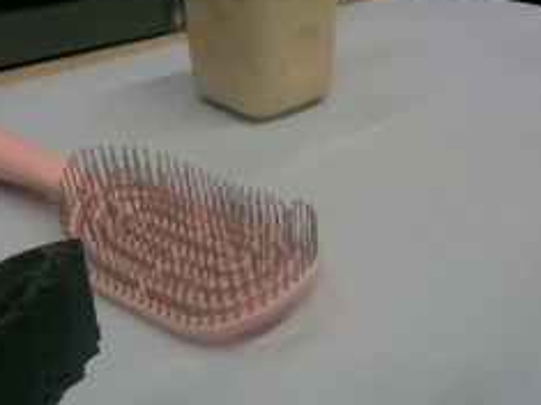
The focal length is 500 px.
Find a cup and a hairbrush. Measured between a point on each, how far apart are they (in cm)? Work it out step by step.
Cup: pixel (263, 35), depth: about 30.0 cm
Hairbrush: pixel (183, 242), depth: about 22.0 cm
Difference in the image plane: about 12.8 cm
Depth difference = 30.0 - 22.0 = 8.0 cm
Total distance = sqrt(difference in the image plane^2 + depth difference^2) = sqrt(12.8^2 + 8.0^2) = 15.1 cm
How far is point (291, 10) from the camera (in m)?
0.30
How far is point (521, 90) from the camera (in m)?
0.39
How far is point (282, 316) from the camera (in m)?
0.20
